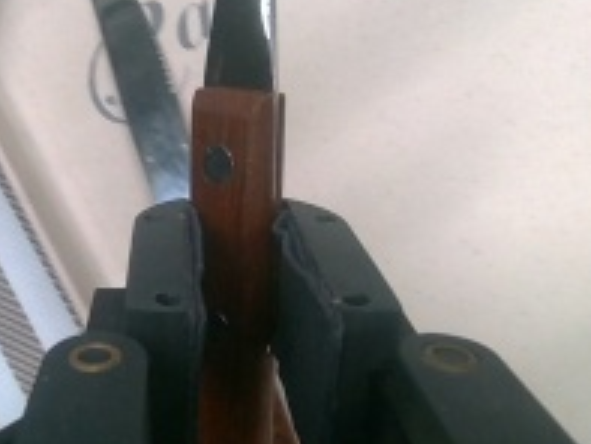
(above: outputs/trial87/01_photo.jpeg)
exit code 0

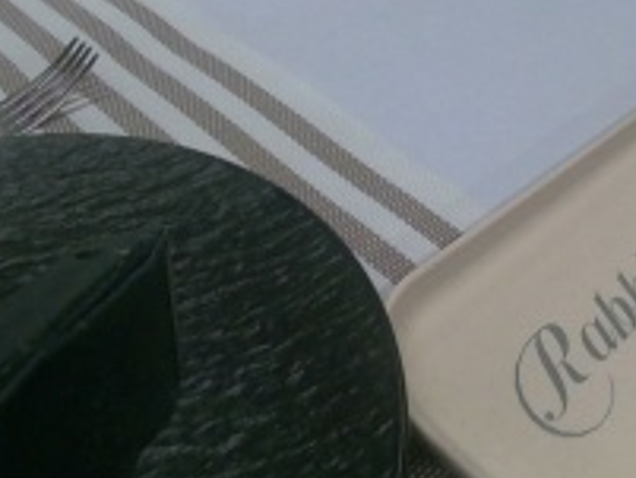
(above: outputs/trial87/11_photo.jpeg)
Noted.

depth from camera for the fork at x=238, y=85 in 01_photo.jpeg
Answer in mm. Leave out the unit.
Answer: 94
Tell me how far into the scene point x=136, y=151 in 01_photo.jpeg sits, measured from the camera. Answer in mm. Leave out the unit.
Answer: 179
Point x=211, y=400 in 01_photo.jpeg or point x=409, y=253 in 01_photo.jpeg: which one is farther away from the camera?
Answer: point x=409, y=253 in 01_photo.jpeg
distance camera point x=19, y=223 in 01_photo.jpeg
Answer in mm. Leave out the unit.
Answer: 178
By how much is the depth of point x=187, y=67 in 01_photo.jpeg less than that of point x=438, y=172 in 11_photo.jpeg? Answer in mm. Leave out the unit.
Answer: 79
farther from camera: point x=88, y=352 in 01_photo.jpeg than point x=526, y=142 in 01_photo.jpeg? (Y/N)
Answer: N
